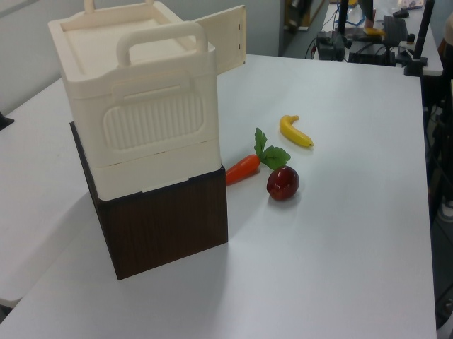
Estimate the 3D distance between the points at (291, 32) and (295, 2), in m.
0.10
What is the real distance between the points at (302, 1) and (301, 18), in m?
0.06
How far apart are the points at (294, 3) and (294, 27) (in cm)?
8.3
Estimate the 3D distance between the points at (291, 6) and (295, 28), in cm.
8.7
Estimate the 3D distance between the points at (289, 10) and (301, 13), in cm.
4.6
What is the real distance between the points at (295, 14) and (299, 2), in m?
0.03
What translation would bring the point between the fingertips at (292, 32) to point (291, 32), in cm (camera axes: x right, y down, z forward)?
-0.4, 0.2, -0.6
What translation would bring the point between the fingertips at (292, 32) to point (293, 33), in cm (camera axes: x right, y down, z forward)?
0.0, 0.6, -1.3
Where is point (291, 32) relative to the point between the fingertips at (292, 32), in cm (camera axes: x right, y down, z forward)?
-0.4, 0.3, -1.4
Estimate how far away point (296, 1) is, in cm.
99.0
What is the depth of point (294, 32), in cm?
108.1
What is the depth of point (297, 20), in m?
1.03
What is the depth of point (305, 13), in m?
1.07
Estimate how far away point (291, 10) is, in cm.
99.8
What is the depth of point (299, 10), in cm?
99.9
